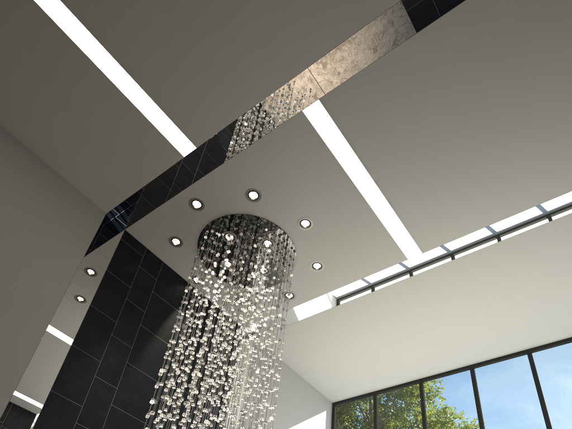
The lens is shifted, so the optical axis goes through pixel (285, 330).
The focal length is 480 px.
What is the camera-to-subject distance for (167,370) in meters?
6.02

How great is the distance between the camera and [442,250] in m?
5.95

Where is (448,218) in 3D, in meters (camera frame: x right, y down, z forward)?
(1.88, -1.30, 5.57)

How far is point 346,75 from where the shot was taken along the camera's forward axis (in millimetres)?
4442

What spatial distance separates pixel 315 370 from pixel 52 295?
14.8ft

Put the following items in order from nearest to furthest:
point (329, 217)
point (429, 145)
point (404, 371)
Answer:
point (429, 145) → point (329, 217) → point (404, 371)

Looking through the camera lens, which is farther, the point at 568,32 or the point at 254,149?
the point at 254,149

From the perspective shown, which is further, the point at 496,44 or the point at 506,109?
the point at 506,109

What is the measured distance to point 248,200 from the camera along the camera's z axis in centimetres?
564

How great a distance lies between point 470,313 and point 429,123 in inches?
118

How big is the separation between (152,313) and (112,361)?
3.12 feet

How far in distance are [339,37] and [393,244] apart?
96.9 inches

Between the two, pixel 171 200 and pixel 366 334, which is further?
pixel 366 334

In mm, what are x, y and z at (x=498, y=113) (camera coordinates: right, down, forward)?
(2021, -2059, 4581)

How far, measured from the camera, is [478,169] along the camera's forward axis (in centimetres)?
505

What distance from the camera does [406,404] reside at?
8.10 meters

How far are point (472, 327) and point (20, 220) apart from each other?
5.94 metres

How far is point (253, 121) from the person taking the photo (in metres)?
4.88

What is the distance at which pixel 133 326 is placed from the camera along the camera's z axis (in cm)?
579

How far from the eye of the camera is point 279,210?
18.8 ft

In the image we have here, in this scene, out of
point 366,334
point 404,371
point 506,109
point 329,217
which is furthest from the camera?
point 404,371

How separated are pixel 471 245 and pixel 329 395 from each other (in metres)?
4.06

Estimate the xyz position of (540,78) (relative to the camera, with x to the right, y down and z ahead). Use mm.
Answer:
(2272, -2248, 4301)
